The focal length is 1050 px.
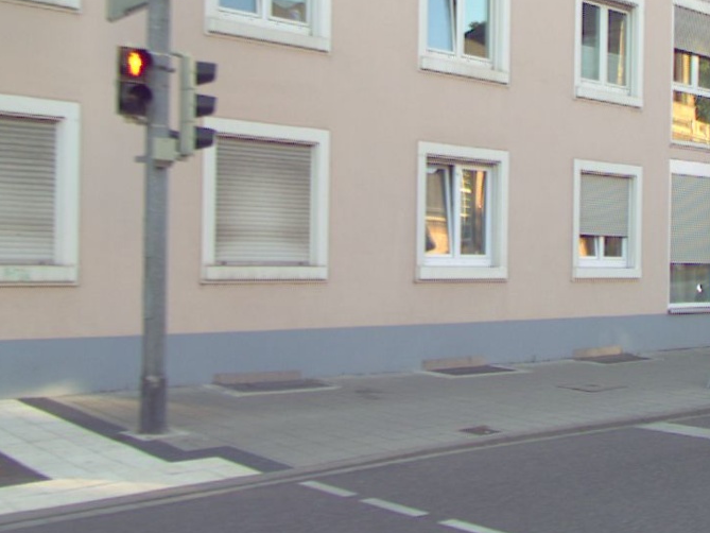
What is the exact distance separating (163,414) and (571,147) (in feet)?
28.8

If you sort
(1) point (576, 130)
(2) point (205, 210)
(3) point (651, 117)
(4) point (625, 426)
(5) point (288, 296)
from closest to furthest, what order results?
(4) point (625, 426) → (2) point (205, 210) → (5) point (288, 296) → (1) point (576, 130) → (3) point (651, 117)

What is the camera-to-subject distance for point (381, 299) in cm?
1315

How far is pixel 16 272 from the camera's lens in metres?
10.1

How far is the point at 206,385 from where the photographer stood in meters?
11.2

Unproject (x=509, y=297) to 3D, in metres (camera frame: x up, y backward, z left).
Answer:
(-0.42, -14.69, -2.15)

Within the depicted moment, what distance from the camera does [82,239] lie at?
416 inches

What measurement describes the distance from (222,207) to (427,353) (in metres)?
3.52

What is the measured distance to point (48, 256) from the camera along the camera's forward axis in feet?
34.1

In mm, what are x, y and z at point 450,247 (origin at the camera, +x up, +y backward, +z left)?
(241, -14082, -1278)

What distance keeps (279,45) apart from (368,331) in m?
3.51

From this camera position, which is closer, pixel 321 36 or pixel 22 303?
pixel 22 303

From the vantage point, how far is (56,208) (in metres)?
10.4

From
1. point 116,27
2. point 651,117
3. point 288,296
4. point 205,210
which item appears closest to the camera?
point 116,27

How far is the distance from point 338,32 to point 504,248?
391 cm

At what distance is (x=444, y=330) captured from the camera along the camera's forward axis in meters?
13.9

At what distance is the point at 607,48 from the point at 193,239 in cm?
799

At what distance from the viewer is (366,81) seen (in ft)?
42.3

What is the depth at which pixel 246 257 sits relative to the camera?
11913mm

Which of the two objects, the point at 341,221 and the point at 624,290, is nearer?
the point at 341,221

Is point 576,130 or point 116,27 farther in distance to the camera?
point 576,130

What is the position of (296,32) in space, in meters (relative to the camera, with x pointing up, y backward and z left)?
(2.60, -12.14, 0.67)

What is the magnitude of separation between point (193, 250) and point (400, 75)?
3688 mm
